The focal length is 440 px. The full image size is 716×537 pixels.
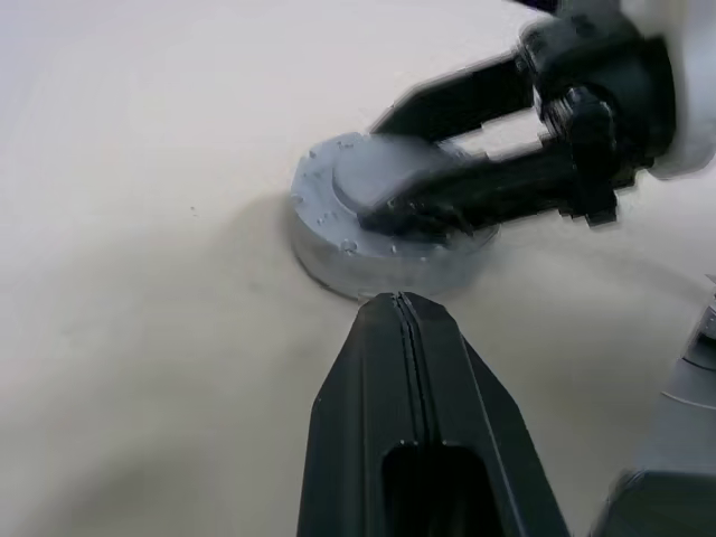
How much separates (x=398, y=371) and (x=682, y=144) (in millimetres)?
131

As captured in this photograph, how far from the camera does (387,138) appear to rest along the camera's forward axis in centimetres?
20.3

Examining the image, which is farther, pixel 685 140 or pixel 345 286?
pixel 345 286

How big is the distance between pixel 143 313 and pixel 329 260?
71 millimetres

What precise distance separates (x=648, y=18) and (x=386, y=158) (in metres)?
0.101

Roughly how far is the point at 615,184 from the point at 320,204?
0.106 meters

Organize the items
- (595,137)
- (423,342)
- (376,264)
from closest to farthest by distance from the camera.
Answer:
(423,342) < (595,137) < (376,264)

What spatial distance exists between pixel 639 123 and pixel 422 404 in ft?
0.409

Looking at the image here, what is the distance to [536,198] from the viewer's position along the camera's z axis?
0.469 feet

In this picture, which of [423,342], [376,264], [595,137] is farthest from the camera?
[376,264]

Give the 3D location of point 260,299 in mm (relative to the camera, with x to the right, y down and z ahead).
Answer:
(-38, 11, 174)

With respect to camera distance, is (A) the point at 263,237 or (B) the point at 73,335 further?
(A) the point at 263,237

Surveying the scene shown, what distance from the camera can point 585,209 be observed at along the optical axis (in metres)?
0.145

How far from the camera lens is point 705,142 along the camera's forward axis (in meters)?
0.134

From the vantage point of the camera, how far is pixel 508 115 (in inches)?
7.38

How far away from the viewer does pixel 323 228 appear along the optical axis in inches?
6.80

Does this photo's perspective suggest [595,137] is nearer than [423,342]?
No

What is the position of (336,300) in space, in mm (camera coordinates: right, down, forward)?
(-9, 12, 179)

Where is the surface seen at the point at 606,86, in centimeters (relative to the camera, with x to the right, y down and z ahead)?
(7.7, -5.7, 13.5)

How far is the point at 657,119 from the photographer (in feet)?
0.437

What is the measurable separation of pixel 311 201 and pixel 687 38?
13.3cm

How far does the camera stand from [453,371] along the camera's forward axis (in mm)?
66

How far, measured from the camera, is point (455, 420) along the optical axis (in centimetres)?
5.9
